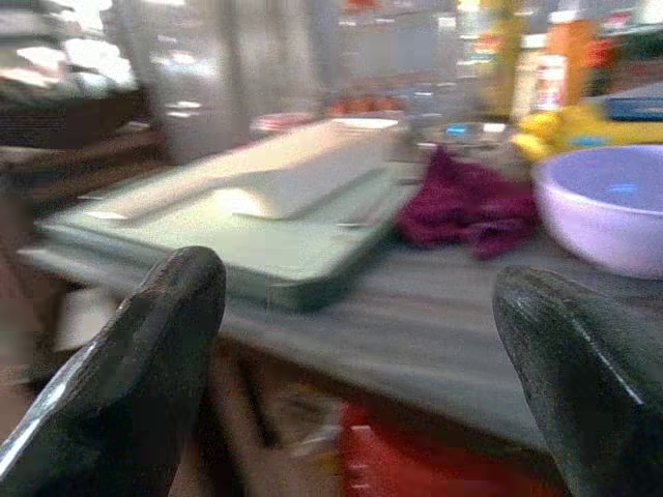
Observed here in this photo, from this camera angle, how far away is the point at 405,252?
34.0 centimetres

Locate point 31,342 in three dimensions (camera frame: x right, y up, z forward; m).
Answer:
(-0.589, -0.183, 0.808)

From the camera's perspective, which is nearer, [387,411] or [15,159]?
[387,411]

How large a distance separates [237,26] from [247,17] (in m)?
0.034

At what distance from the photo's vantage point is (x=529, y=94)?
625mm

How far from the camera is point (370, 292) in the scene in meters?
0.297

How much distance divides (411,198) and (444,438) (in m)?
0.205

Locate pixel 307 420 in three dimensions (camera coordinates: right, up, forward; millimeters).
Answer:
(-62, -364, 884)

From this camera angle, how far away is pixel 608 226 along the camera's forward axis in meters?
0.243

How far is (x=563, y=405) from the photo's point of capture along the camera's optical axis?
74mm

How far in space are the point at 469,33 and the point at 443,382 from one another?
633 millimetres

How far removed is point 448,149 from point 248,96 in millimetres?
753

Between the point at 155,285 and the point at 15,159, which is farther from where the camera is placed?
the point at 15,159

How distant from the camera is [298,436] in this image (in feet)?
3.001

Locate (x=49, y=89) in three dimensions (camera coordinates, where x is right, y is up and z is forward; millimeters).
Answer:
(-776, 428, 1129)

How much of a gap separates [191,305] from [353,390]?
18.1 centimetres

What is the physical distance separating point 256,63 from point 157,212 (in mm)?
747

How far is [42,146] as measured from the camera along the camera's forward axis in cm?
91.4

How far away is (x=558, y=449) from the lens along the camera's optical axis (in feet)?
0.252

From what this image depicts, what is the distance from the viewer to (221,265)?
0.322 ft

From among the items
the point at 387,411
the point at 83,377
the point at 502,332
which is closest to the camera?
the point at 83,377

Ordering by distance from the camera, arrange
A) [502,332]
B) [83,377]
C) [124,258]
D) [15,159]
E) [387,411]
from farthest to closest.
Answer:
1. [15,159]
2. [124,258]
3. [387,411]
4. [502,332]
5. [83,377]
